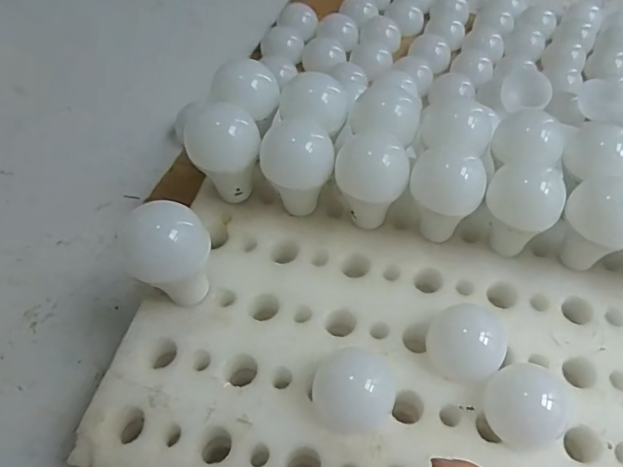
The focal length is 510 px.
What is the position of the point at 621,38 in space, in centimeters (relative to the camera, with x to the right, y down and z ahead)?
(50.6, -31.6, 79.7)

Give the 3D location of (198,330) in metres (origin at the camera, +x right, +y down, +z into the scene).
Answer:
(-0.094, 0.085, 0.449)

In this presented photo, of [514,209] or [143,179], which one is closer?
[514,209]

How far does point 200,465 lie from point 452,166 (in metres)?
0.314

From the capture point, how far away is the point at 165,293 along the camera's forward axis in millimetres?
464

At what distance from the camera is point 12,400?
0.499 metres

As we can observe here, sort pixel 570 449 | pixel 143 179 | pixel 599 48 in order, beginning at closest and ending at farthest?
pixel 570 449 → pixel 143 179 → pixel 599 48

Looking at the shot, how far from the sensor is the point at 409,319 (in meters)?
0.447

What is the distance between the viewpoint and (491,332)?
40.6cm

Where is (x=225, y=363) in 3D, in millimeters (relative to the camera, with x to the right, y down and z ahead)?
(-69, 109, 430)

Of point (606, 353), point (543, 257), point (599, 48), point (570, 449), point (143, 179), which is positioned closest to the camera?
point (570, 449)

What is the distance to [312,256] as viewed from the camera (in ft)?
1.619

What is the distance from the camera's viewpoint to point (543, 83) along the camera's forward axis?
2.169 ft

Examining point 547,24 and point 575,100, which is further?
point 547,24

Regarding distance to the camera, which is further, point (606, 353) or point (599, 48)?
point (599, 48)

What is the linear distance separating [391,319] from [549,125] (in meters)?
0.240

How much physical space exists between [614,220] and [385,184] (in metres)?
0.197

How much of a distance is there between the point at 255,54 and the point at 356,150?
0.433 meters

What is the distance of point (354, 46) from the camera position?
0.800 m

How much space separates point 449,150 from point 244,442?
297mm

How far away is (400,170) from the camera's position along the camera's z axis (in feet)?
1.479

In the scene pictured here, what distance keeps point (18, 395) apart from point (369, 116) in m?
0.417

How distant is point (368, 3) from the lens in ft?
2.852
